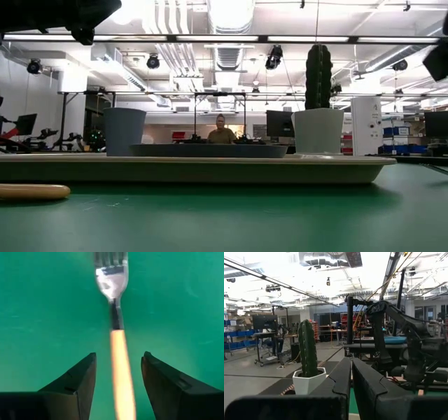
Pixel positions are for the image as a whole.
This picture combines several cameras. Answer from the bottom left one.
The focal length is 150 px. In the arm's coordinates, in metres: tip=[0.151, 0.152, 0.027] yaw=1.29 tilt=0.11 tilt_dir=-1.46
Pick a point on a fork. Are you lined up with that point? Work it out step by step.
Fork: at (115, 331)
Spot straight below the gripper: (123, 339)
Error right in the image: about -0.007 m
Error up in the image: about 0.007 m
Image right, in the arm's axes = (cos(yaw), sin(yaw)) = (cos(1.29), sin(1.29)) = (0.277, 0.961)
Image up, in the arm's axes = (-sin(yaw), cos(yaw)) = (-0.961, 0.277)
Move = error right * image right + error up * image up = -0.007 * (0.277, 0.961) + 0.007 * (-0.961, 0.277) = (-0.009, -0.005) m
Goal = tip + move = (0.151, 0.152) + (-0.009, -0.005) = (0.142, 0.147) m
Length of the move = sqrt((-0.009)^2 + (-0.005)^2) = 0.010 m
Lined up (within 0.02 m)? 0.010 < 0.02, so yes
